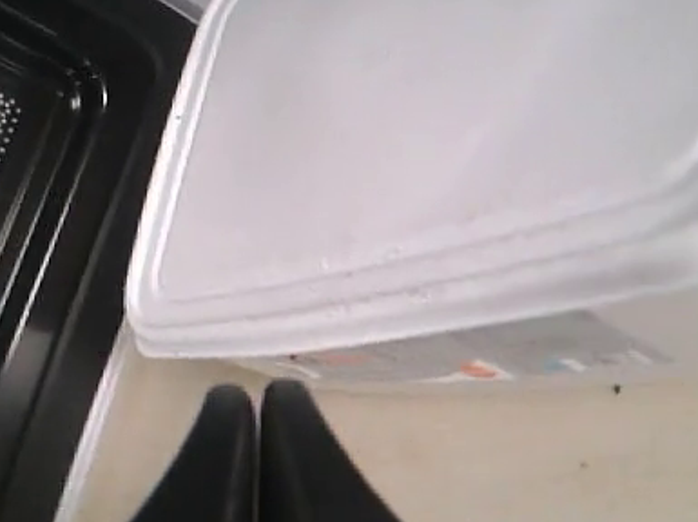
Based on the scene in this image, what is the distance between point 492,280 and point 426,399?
3.51 inches

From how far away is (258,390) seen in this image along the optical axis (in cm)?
28.9

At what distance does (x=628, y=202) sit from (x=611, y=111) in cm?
1.8

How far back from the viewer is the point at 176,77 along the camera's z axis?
36.4cm

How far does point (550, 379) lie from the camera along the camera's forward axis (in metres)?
0.200

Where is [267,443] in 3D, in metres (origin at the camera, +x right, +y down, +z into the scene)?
(-0.009, 0.020, 0.101)

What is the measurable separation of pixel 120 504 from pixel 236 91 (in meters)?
0.164

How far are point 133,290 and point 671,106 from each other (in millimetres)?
166

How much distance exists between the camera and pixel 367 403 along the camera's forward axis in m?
0.257

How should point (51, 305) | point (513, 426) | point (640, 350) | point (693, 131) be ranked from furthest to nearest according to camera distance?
point (51, 305)
point (513, 426)
point (640, 350)
point (693, 131)

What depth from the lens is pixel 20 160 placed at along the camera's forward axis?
347mm

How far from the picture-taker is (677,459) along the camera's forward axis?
0.592ft

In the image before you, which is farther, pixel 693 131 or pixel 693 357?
pixel 693 357

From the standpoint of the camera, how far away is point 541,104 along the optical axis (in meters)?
0.161

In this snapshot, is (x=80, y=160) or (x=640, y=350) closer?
(x=640, y=350)

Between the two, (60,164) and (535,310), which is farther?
(60,164)

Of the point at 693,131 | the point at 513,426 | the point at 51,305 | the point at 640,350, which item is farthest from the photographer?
the point at 51,305

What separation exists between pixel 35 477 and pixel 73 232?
9.5 cm

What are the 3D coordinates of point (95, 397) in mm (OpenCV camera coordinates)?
(-102, 55, 357)

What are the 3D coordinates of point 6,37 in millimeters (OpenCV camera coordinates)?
(-133, -87, 333)

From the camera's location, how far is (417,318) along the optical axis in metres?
0.168

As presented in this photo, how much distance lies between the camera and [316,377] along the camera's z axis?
0.793ft

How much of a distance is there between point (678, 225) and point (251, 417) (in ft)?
0.215
